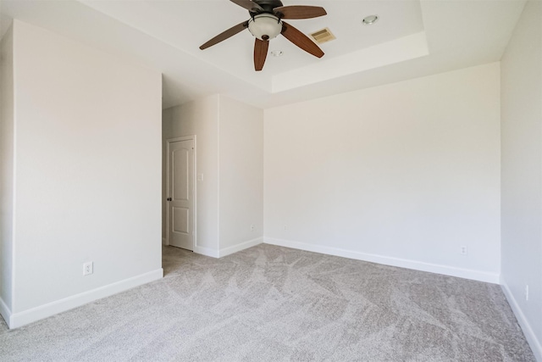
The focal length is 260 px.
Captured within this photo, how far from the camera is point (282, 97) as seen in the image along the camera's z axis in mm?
4449

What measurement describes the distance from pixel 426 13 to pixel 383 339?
9.07 feet

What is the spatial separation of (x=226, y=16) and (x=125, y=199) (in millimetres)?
2291

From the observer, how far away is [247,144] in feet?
16.0

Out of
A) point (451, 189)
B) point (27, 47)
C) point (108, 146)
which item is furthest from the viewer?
point (451, 189)

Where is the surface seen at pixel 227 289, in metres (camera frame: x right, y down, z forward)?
(-0.51, 1.27, 3.02)

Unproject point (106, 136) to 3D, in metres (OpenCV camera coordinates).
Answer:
(-1.80, -0.49, 2.83)

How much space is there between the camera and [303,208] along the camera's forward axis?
4.76m

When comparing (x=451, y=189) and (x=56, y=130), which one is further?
(x=451, y=189)

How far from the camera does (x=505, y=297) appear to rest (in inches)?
109

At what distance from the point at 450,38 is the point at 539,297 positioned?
2.39 meters

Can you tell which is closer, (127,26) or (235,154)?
(127,26)

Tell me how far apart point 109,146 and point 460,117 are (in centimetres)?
429

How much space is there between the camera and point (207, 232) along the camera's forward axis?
4410 millimetres

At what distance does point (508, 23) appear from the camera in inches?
93.0

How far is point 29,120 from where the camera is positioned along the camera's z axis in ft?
7.60

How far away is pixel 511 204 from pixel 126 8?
4129 mm

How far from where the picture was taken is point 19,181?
2.27m

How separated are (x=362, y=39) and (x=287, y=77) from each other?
129 cm

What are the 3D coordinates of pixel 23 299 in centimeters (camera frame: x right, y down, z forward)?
(-221, 106, 230)

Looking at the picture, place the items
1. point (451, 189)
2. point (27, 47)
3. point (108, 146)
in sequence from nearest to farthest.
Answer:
point (27, 47), point (108, 146), point (451, 189)

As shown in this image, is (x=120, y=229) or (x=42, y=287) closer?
(x=42, y=287)

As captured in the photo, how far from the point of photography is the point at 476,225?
3.27 metres
